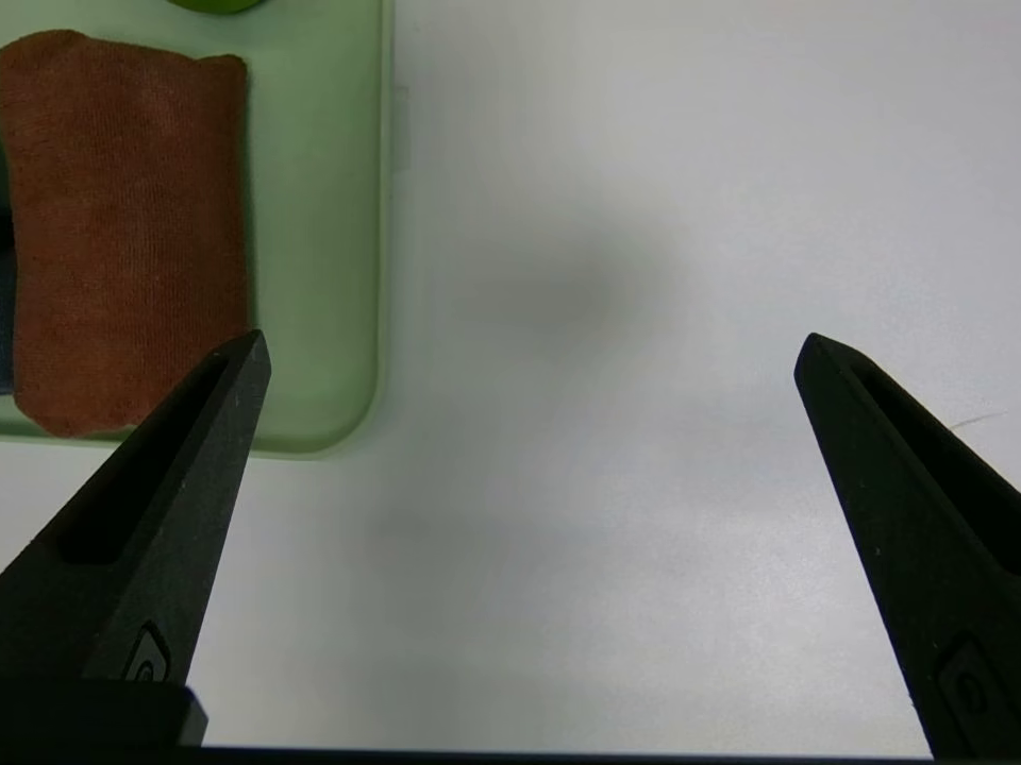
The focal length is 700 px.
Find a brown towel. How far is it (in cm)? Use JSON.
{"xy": [117, 113], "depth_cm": 22.8}
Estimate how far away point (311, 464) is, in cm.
27.4
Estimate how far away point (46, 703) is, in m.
0.062
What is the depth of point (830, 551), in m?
0.243
